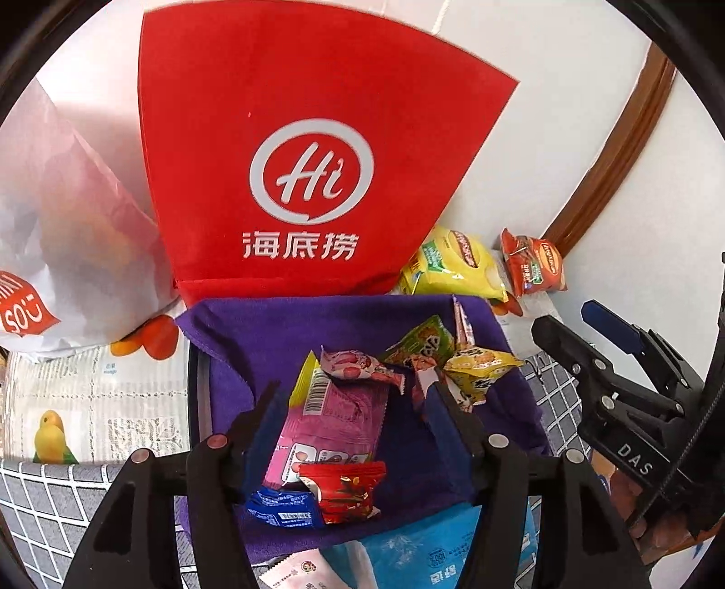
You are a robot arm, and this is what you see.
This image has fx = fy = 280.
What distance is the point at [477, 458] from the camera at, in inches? Looks like 2.5 inches.
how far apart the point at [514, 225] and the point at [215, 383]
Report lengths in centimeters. approx 56.0 centimeters
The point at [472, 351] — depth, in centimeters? Around 23.1 centimeters.
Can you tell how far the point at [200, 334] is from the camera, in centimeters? About 19.9 centimeters.
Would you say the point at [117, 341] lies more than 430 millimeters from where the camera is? No
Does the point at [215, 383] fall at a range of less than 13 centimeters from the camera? No
